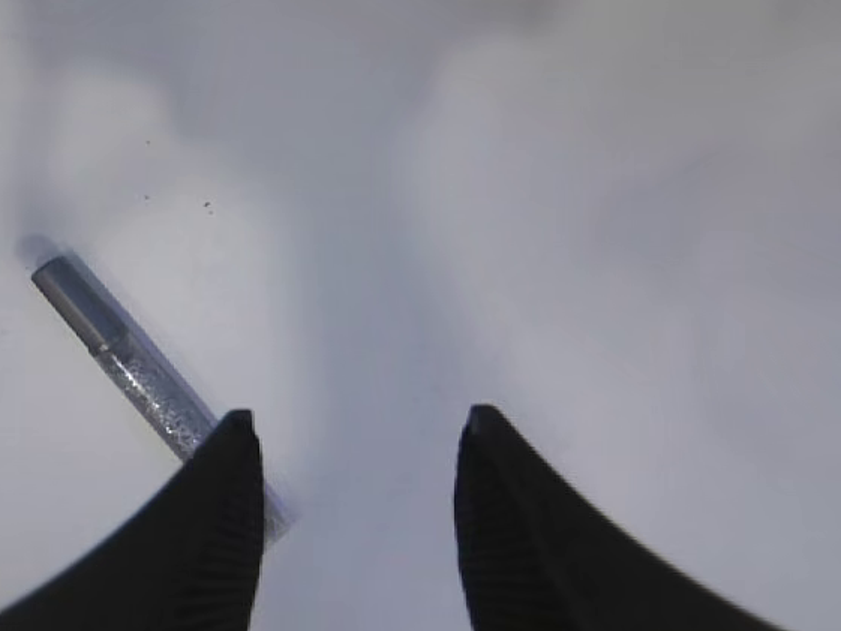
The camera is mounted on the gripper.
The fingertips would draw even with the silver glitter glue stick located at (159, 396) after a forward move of 11.0 centimeters.
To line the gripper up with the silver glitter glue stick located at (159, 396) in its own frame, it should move 6.5 centimeters to the left and 6.6 centimeters down.
